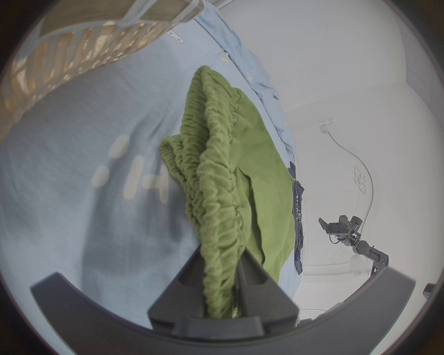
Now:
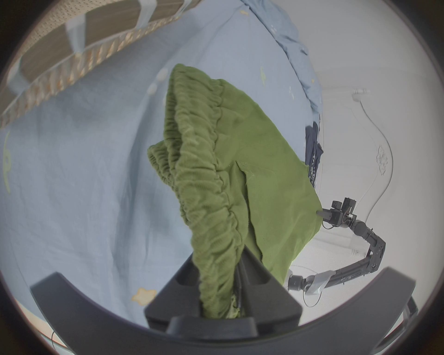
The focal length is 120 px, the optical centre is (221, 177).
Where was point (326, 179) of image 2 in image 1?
[310, 213]
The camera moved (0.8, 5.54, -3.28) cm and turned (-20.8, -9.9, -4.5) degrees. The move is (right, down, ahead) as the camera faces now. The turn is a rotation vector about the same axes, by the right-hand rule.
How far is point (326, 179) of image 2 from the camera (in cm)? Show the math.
In image 1: (310, 213)
Lens distortion: too large to triangulate
Depth by eye ≈ 76.5 cm
